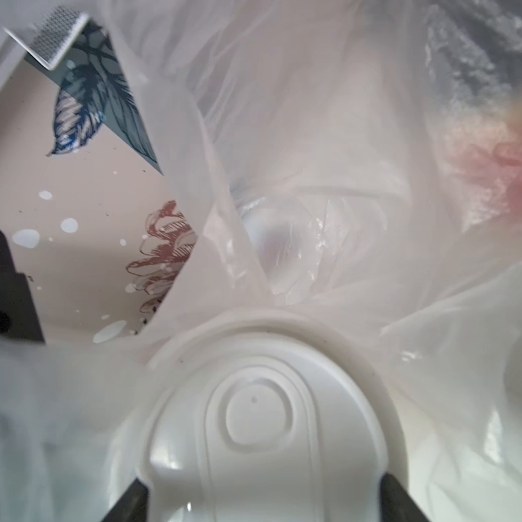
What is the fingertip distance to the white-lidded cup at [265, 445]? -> About 0.016 metres
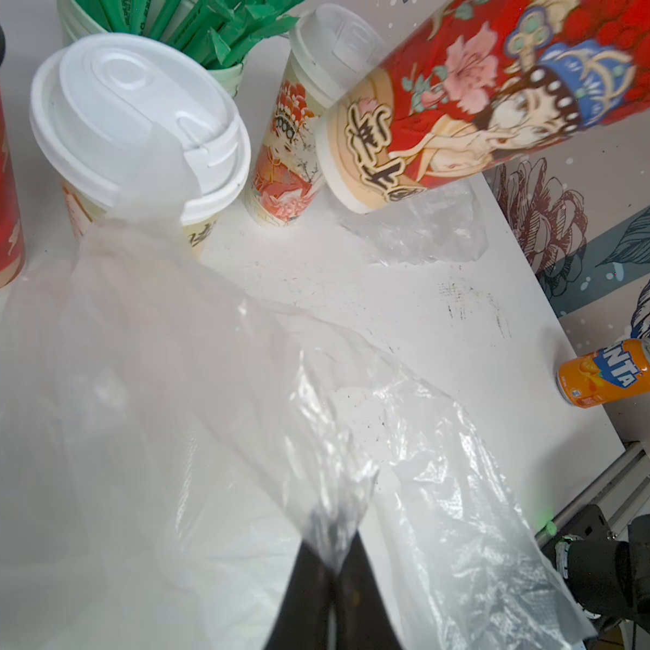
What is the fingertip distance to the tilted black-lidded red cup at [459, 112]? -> About 0.156 metres
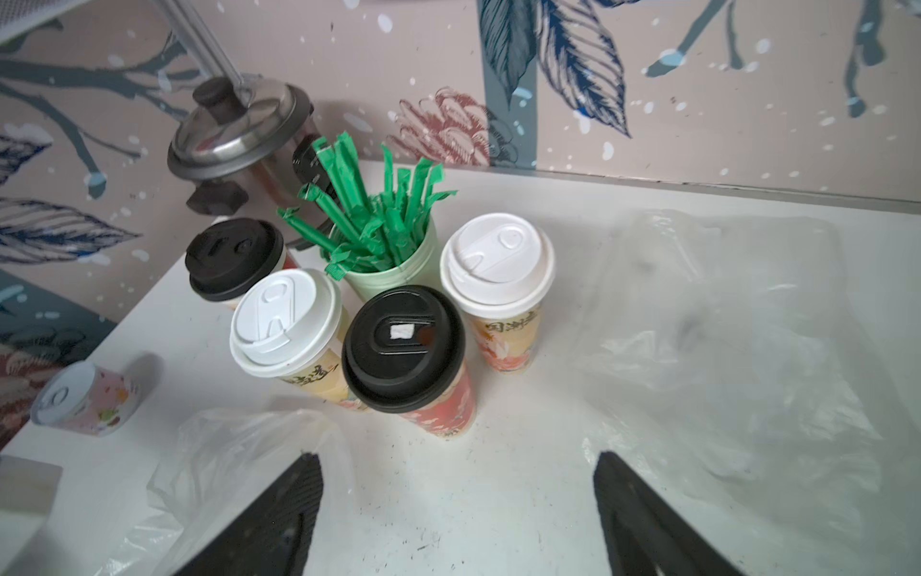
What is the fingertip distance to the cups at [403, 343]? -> About 0.129 metres
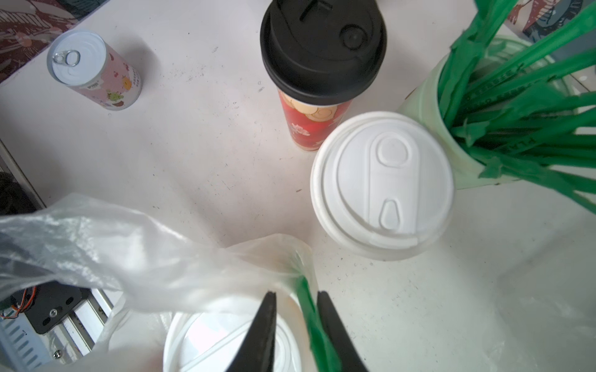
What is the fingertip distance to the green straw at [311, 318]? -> About 0.009 metres
